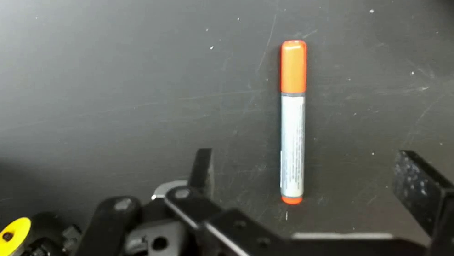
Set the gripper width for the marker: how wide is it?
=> 1.8 cm
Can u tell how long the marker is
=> 13.1 cm
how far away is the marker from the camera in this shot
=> 24.4 cm
